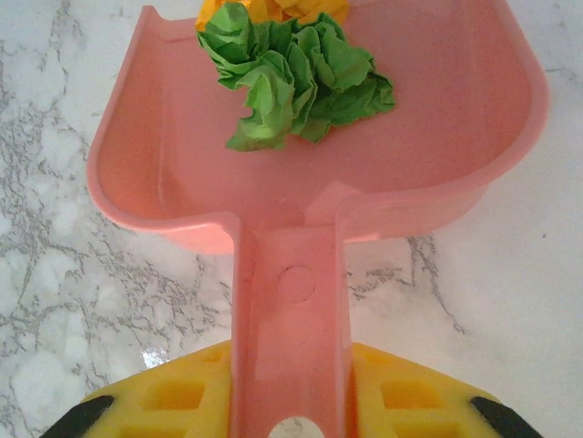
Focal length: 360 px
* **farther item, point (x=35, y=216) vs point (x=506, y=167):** Point (x=35, y=216).
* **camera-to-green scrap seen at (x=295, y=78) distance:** 11.0 centimetres.
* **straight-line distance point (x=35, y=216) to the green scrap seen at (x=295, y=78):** 14.0 centimetres.
